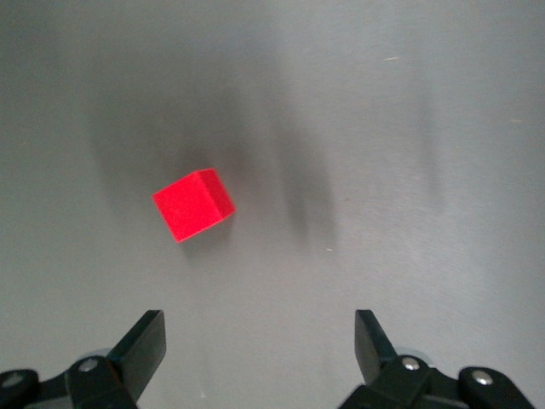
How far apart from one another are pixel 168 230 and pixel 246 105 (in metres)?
0.111

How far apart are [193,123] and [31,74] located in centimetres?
13.1

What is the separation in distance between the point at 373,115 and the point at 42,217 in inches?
10.52

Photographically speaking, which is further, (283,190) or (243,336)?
(243,336)

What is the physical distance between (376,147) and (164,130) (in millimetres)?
153

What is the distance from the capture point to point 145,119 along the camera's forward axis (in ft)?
0.795

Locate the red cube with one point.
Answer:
(193, 205)

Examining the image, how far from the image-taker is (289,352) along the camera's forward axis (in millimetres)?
261

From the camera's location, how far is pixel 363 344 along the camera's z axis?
0.134 m

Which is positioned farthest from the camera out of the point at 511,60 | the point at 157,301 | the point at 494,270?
the point at 157,301

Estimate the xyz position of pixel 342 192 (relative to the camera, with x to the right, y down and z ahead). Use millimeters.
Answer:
(49, -10, 237)

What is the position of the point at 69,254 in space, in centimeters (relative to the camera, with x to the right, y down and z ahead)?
(-16.6, 3.9, 26.4)

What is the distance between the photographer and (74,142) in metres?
0.250

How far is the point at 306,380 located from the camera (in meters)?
0.263

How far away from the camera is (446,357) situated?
0.250 metres

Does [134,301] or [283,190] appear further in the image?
[134,301]

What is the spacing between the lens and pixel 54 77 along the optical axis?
245mm

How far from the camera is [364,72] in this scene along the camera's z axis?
0.735 feet
